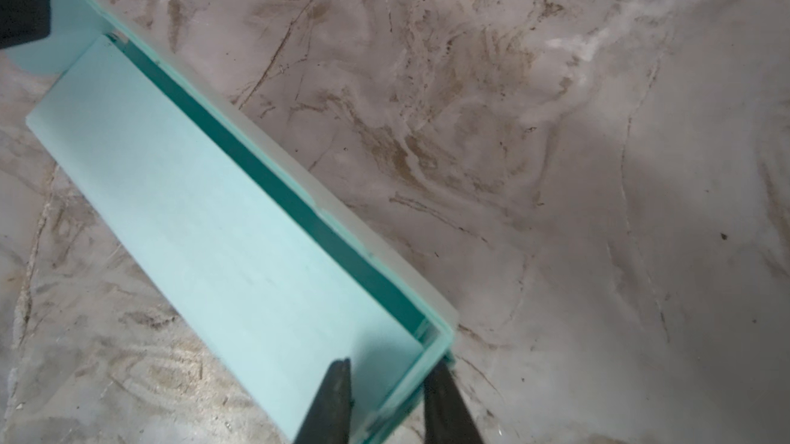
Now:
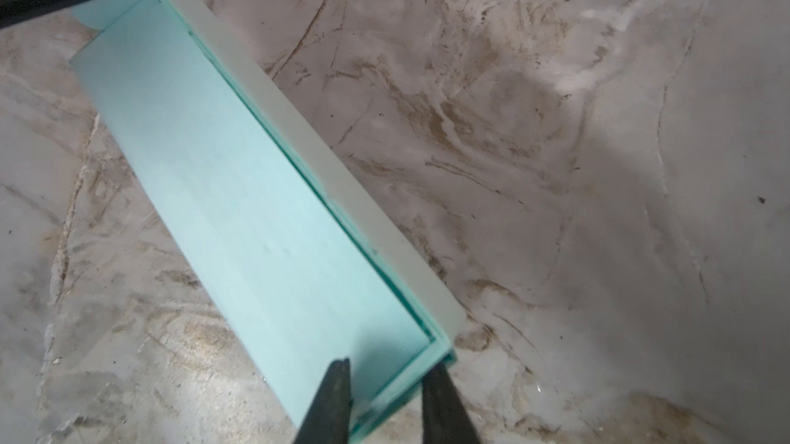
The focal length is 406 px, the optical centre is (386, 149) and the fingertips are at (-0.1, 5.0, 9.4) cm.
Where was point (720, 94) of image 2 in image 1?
[685, 126]
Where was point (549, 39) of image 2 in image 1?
[515, 70]
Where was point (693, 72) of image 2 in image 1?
[658, 103]
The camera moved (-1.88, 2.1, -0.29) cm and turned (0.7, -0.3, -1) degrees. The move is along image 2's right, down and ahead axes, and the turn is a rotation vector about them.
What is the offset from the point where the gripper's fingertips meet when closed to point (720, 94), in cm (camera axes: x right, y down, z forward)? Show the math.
In image 1: (685, 126)
Lens distortion: small
Corrected for the turn = (685, 126) rotated by (-0.7, 0.3, 1) degrees = (688, 136)
Disparity in y = 136 - 94 = 42 px
Pixels from centre = 136 - 149 = -13 px
Depth = (focal length * move down - pixels from centre * move ahead) / disparity = (406 * 2.1 - (-13) * (-0.29)) / 42 = (852.6 - 3.77) / 42 = 848.83 / 42 = 20.2 cm
Right of the camera ≈ 16.7 cm
Down from the camera ≈ -2.6 cm
Offset = (right, down, depth) - fingertips = (16.7, -2.6, 20.2) - (-0.1, 5.0, 9.4) = (16.8, -7.6, 10.8) cm
If I closed now, would that point be between the fingertips? no
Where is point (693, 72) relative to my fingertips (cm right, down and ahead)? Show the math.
In image 1: (658, 103)
Lens distortion: small
Corrected for the turn = (658, 103) rotated by (-0.7, 0.3, 1) degrees = (661, 113)
Disparity in y = 113 - 72 = 41 px
Pixels from centre = 113 - 149 = -36 px
Depth = (focal length * move down - pixels from centre * move ahead) / disparity = (406 * 2.1 - (-36) * (-0.29)) / 41 = (852.6 - 10.44) / 41 = 842.16 / 41 = 20.5 cm
Right of the camera ≈ 15.6 cm
Down from the camera ≈ -3.7 cm
Offset = (right, down, depth) - fingertips = (15.6, -3.7, 20.5) - (-0.1, 5.0, 9.4) = (15.7, -8.7, 11.1) cm
If I closed now, would that point be between the fingertips? no
